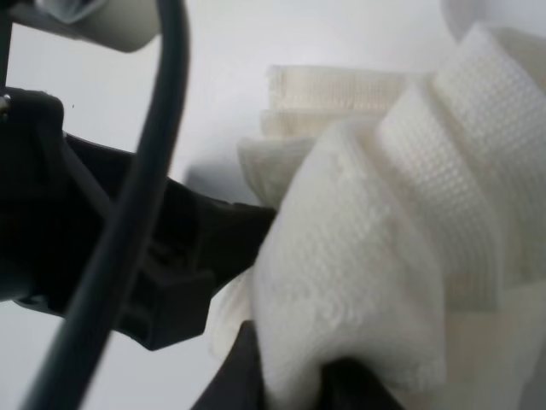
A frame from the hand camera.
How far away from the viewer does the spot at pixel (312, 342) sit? 3 inches
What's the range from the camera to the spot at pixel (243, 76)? 9 inches
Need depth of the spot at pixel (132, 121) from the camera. 12 inches
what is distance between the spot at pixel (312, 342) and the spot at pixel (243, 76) 7 inches
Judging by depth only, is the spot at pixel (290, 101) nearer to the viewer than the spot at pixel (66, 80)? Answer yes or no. yes
